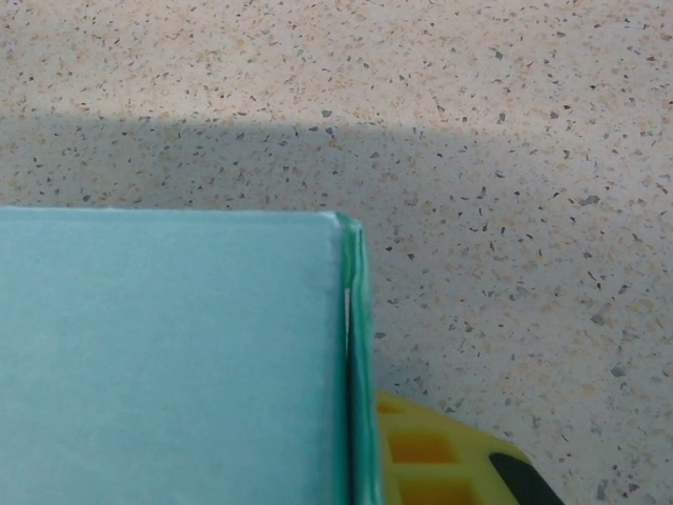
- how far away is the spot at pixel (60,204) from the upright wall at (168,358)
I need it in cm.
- Estimated: 15.6 cm.
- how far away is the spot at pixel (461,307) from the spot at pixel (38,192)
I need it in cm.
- Estimated: 18.6 cm.
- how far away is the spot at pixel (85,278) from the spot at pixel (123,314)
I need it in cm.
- Estimated: 1.0 cm.
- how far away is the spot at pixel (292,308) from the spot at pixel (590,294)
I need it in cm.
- Estimated: 12.3 cm.
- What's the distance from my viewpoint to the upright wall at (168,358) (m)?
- Its depth is about 0.059 m.
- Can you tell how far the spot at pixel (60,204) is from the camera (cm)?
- Around 17.7 cm.
